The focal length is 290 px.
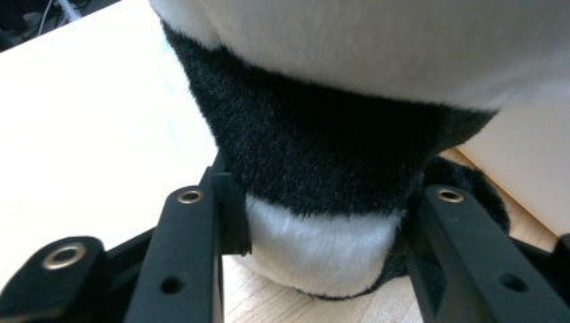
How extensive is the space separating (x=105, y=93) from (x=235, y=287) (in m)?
0.183

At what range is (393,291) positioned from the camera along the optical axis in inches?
5.35

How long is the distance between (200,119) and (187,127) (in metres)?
0.011

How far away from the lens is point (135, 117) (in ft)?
0.686

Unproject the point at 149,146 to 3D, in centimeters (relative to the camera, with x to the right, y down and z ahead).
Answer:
(-9.0, -1.0, 19.4)

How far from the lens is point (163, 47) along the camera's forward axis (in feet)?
0.823

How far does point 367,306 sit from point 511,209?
0.098 m

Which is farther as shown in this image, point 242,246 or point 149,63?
point 149,63

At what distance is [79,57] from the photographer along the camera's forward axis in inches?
9.96

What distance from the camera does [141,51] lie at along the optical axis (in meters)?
0.251

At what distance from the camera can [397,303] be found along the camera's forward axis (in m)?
0.133

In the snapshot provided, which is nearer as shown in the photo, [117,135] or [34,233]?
[34,233]

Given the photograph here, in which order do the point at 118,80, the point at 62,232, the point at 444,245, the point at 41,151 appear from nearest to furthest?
the point at 444,245 < the point at 62,232 < the point at 41,151 < the point at 118,80

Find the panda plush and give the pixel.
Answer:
(323, 135)

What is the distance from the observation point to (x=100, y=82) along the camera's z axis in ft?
0.762

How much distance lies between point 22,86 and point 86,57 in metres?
0.054

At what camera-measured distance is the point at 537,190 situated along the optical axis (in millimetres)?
151

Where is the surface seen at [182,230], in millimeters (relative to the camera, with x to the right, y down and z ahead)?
(-23, 15, 65)
